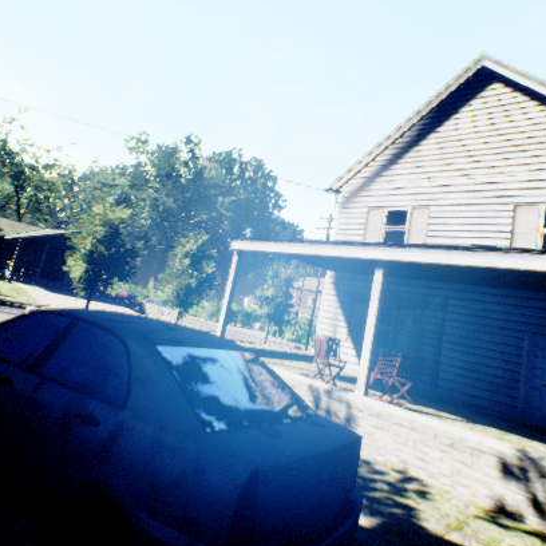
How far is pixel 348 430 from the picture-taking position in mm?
3580

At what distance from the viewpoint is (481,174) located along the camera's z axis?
534 inches

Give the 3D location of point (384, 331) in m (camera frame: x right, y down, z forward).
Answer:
(3.87, 1.95, 15.11)

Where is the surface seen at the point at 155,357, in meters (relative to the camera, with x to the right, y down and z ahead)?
(-0.81, 0.58, 3.04)

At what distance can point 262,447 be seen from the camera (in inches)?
103

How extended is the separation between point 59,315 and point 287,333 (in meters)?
51.6

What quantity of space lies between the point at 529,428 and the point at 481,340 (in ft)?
8.49

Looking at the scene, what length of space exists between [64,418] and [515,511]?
19.1ft

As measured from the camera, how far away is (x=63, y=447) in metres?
2.93

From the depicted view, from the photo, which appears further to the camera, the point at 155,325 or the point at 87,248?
the point at 87,248

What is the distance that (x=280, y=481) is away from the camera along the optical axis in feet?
8.30

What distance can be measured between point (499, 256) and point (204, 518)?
7.46 meters

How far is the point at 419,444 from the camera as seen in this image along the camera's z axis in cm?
692

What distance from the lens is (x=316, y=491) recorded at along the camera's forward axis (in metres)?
2.85

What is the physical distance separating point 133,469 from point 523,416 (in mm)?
12130

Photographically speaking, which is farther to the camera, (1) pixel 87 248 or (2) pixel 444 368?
(1) pixel 87 248

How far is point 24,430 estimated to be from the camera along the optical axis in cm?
319

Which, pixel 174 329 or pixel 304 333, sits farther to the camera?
pixel 304 333

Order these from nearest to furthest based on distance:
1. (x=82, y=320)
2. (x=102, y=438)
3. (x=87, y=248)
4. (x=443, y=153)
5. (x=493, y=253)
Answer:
(x=102, y=438) → (x=82, y=320) → (x=493, y=253) → (x=443, y=153) → (x=87, y=248)

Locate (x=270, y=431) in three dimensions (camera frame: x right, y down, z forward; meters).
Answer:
(-0.01, 1.01, 2.90)

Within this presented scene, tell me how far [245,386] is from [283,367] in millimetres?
9651

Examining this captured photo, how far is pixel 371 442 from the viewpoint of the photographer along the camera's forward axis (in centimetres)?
745

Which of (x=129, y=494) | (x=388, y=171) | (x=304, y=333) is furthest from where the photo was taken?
(x=304, y=333)
